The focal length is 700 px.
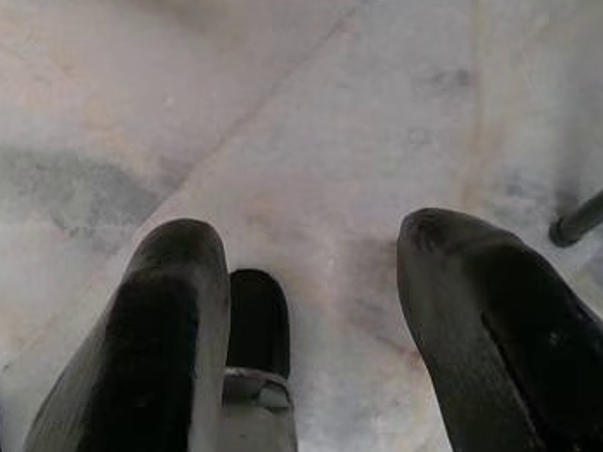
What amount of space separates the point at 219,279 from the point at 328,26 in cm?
60.5

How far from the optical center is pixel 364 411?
64.8 centimetres

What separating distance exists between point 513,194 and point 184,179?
0.998 ft

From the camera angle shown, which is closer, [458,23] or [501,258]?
[501,258]

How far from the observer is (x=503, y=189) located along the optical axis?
0.66 metres

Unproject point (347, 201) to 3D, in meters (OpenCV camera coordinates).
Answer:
(0.042, -0.023, 0.654)

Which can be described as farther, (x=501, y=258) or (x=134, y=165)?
(x=134, y=165)

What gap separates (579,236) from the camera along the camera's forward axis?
63.7 centimetres

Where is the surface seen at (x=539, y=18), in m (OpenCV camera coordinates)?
(0.224, -0.196, 0.662)

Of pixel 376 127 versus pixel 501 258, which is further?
pixel 376 127

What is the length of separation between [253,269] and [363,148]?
15.2 centimetres

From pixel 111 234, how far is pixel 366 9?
32.3 cm

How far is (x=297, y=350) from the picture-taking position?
65.1 centimetres

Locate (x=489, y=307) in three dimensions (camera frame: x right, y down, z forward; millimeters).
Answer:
(19, 8, 72)

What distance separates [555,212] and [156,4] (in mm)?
423

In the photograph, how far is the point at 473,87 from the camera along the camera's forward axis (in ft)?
2.16

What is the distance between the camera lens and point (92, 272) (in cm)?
64.9

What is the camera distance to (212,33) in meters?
0.66

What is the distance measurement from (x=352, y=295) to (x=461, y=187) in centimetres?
14.1

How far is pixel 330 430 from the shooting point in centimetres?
64.8

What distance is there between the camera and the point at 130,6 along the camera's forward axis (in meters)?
0.66
